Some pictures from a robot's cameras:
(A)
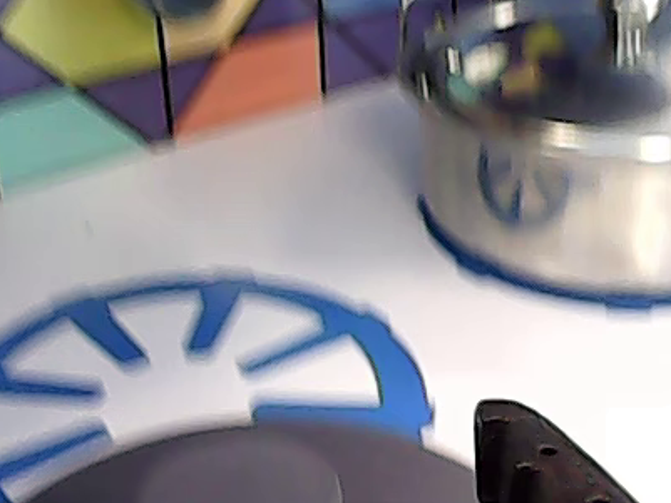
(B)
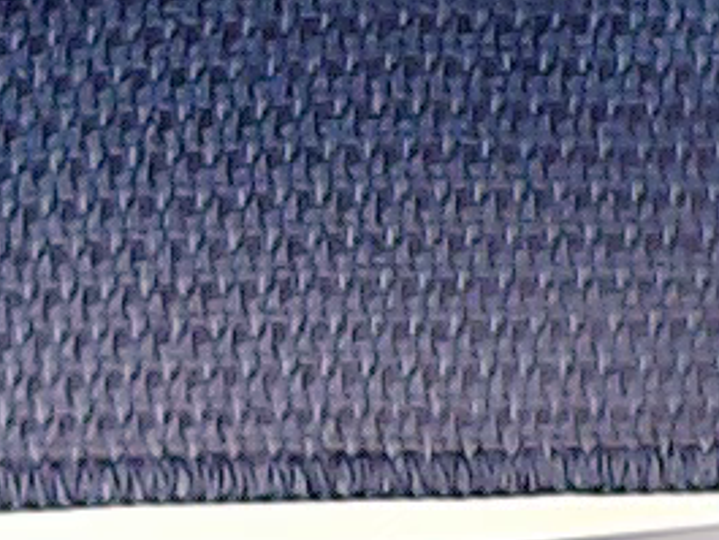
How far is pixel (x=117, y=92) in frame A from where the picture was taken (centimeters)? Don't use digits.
thirty-two centimetres
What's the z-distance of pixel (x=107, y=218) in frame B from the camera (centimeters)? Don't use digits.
twenty-five centimetres
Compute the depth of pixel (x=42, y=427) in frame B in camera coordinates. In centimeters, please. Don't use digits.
twenty-six centimetres
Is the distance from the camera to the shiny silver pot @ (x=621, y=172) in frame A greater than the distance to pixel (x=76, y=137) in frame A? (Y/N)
N
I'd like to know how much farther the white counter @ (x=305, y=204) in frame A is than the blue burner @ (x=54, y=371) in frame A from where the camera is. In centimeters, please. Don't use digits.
seven centimetres
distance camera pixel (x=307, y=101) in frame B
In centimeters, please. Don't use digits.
twenty-five centimetres
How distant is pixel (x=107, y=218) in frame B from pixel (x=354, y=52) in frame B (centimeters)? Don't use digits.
four centimetres
